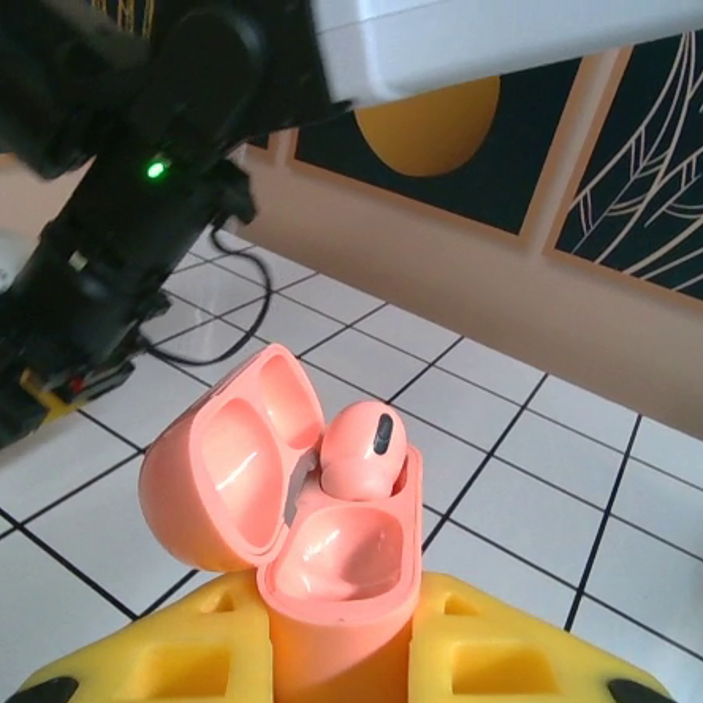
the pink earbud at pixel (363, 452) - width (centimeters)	1.6
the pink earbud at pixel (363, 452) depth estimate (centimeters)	10.5
